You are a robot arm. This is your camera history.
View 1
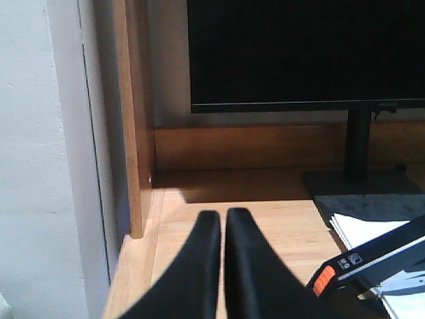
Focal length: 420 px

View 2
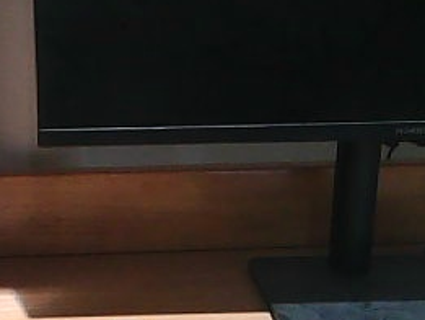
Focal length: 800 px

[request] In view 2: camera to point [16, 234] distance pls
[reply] 74.1 cm.
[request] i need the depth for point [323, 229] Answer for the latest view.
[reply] 78.8 cm.
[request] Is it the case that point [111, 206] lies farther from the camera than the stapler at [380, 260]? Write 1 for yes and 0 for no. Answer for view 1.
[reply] 1
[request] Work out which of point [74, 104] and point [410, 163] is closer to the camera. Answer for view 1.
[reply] Point [74, 104].
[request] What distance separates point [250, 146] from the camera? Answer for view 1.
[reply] 75.9 cm.
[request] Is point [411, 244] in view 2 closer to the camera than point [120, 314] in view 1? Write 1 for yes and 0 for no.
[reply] 0
